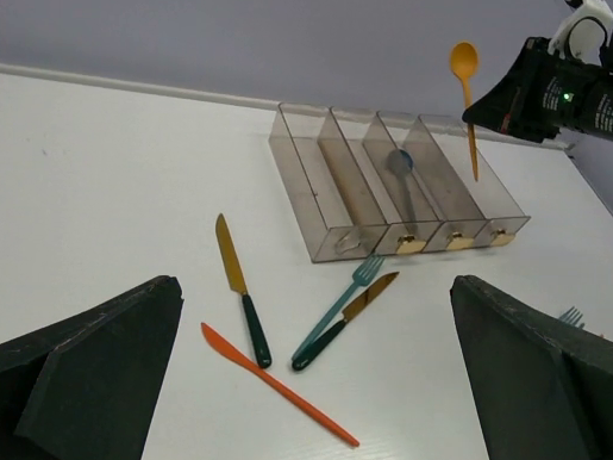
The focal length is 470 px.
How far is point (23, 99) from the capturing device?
577mm

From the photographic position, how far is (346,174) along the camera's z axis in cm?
61.7

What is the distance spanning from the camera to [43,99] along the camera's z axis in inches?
23.12

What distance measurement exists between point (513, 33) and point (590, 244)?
1.209ft

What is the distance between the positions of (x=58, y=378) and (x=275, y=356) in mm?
377

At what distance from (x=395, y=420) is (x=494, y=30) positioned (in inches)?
23.88

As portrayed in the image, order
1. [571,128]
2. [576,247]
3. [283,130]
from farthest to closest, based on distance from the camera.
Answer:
[576,247] > [283,130] > [571,128]

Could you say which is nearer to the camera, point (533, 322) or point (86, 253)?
point (533, 322)

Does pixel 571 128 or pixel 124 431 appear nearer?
pixel 124 431

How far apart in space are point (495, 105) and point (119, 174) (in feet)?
1.404

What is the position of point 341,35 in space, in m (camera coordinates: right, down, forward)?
(0.051, -0.285, 0.680)

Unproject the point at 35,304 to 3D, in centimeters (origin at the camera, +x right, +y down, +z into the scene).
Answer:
(-23.9, 6.6, 42.1)

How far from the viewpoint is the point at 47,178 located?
51.2 centimetres

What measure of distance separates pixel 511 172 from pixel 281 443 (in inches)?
24.89

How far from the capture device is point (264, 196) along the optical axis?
0.593 metres

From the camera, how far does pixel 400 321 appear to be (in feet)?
1.733

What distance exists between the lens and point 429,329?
533 mm

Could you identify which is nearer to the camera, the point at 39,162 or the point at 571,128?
the point at 571,128

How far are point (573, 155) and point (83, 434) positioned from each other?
110.9 cm

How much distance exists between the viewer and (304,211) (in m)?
0.559

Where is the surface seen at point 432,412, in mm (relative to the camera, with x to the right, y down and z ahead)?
(129, 186, 465)

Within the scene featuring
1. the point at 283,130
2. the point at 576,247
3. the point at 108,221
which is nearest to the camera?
the point at 108,221

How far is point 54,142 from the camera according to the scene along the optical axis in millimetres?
547
